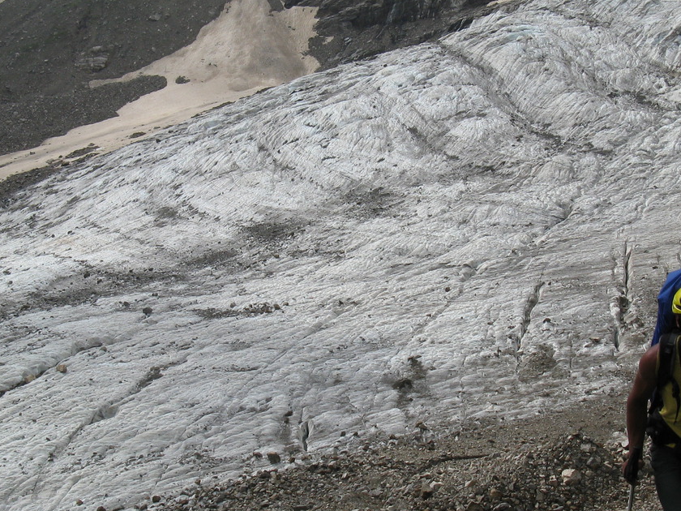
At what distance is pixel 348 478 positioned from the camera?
1140cm

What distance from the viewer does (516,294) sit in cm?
1676

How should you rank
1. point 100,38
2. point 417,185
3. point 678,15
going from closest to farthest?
point 417,185 < point 678,15 < point 100,38

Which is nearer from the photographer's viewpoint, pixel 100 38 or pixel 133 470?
pixel 133 470

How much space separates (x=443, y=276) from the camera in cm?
1829

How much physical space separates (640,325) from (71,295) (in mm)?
14074

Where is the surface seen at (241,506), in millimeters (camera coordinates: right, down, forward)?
(-1459, 3713, 11167)

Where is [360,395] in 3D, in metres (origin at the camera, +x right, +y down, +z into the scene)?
(0.39, 2.65, 14.18)

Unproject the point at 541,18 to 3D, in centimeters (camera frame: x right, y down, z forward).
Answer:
(846, -994, 3059)

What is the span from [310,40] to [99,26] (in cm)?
1641

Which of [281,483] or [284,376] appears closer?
[281,483]

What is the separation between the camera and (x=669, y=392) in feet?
17.3

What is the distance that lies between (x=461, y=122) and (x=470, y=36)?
744 centimetres

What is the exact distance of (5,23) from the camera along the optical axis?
2302 inches

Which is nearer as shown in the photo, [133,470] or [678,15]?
[133,470]

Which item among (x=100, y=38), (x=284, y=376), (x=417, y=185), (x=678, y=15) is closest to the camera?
(x=284, y=376)

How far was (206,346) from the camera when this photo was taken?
16443 mm

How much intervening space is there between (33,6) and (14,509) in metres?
56.8

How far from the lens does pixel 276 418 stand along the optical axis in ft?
44.8

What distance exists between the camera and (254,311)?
58.8 feet

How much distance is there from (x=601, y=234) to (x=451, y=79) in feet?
36.1

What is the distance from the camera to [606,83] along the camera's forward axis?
26013 mm

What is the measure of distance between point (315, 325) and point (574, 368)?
5810 millimetres
